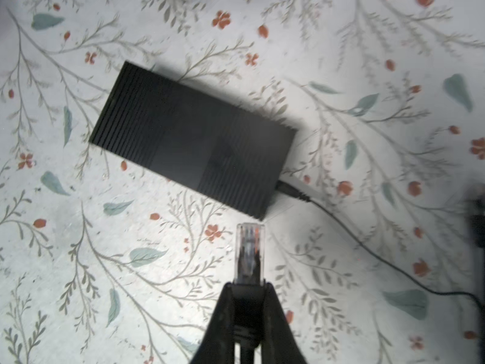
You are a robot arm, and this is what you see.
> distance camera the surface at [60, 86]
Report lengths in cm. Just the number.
19.1
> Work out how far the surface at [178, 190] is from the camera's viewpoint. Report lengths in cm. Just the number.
17.4
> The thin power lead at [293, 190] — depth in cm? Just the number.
15.6
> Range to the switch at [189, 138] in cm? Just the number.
15.2
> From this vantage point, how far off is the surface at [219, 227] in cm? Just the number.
16.8
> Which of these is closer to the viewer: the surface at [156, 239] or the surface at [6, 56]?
surface at [156, 239]
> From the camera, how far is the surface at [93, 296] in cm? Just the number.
17.2
